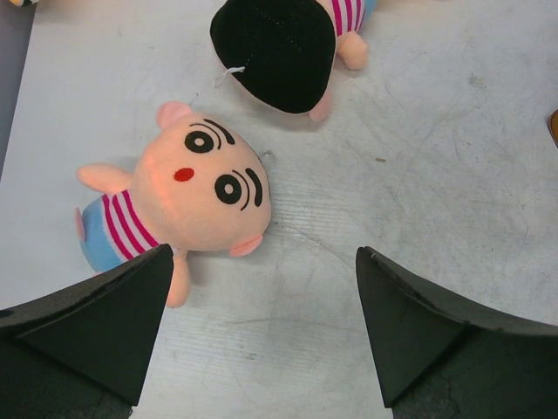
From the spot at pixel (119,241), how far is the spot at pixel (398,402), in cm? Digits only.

23.8

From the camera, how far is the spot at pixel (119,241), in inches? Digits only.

10.7

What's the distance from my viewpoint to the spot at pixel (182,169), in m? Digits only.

0.248

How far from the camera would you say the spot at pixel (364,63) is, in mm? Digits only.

335

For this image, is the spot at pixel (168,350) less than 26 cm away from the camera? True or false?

false

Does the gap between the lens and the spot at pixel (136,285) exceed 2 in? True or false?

true

